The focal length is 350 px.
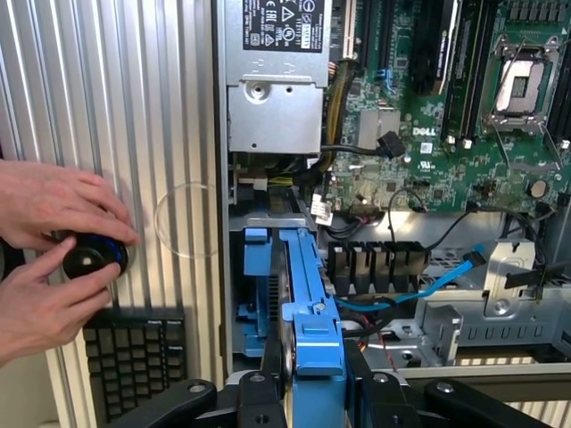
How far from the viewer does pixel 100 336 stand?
16.83 inches

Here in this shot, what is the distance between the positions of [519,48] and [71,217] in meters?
0.487

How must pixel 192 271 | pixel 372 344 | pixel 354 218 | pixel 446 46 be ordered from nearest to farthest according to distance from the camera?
1. pixel 446 46
2. pixel 372 344
3. pixel 354 218
4. pixel 192 271

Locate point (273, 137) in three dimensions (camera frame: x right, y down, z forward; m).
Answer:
(-0.008, -0.055, 0.238)

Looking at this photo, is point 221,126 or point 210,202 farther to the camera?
point 210,202

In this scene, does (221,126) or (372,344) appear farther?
(372,344)

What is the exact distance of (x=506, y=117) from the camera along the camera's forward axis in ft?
1.275

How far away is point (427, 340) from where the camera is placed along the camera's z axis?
0.351 metres

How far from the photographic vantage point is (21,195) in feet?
1.095

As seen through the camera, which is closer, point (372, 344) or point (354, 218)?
point (372, 344)

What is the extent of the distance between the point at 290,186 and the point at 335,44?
5.95 inches

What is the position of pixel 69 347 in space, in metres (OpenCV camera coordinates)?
(-0.290, 0.174, 0.467)

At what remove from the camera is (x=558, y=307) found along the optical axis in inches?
14.76

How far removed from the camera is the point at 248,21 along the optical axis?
0.214 meters

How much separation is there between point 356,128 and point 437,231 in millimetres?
170

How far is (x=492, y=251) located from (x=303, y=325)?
298 millimetres

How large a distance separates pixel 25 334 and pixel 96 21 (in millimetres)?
321

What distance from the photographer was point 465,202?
41.9cm

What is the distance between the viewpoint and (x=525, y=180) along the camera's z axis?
1.365 feet

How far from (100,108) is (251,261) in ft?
0.850

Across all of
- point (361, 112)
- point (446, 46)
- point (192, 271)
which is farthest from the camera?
point (192, 271)

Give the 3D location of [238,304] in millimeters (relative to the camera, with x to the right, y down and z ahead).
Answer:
(-44, 82, 335)

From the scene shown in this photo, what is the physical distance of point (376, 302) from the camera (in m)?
0.339
